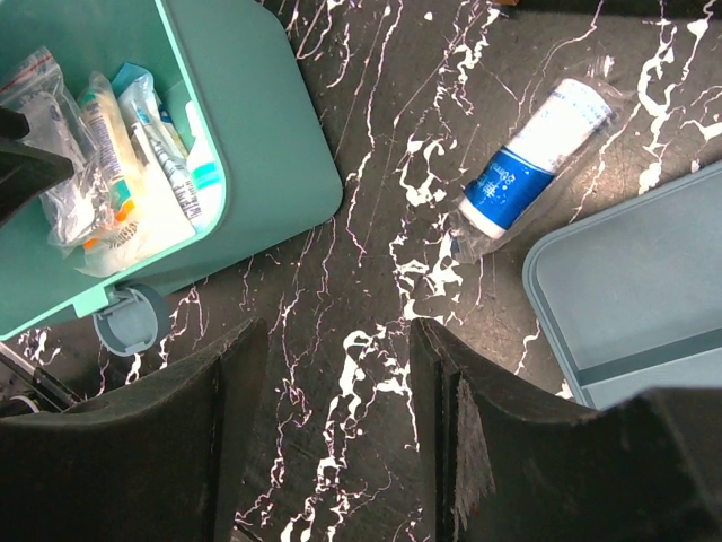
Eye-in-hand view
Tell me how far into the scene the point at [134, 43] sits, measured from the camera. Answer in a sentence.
The distance between the lens and the point at [134, 43] is 0.28m.

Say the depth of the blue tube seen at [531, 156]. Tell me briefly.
The blue tube seen at [531, 156] sits 0.22m from the camera.

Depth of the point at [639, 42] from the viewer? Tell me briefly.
The camera is separated from the point at [639, 42] by 0.22m.

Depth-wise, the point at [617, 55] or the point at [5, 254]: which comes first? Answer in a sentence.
Between the point at [617, 55] and the point at [5, 254], the one that comes first in depth is the point at [617, 55].

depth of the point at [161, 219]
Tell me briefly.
The camera is separated from the point at [161, 219] by 0.30m.

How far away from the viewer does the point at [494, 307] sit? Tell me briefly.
The camera is separated from the point at [494, 307] by 0.26m.

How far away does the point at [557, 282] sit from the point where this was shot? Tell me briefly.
The depth of the point at [557, 282] is 0.24m.

